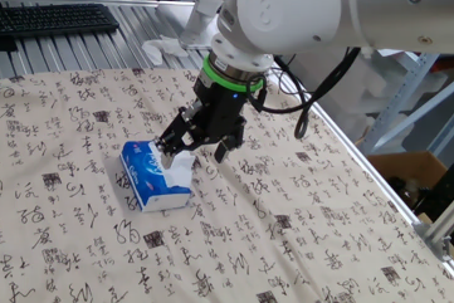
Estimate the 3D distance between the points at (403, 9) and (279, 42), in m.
0.126
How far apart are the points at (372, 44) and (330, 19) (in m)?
0.042
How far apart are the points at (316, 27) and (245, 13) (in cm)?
8.1
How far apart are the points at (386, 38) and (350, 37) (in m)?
0.033
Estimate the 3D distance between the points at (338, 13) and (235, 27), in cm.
24.5
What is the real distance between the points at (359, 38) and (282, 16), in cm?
7.4
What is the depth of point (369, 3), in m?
0.473
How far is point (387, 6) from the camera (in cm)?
46.1
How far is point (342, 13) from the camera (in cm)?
49.4
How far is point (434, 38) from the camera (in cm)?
44.8
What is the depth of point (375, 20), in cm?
47.4
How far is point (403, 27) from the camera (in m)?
0.459
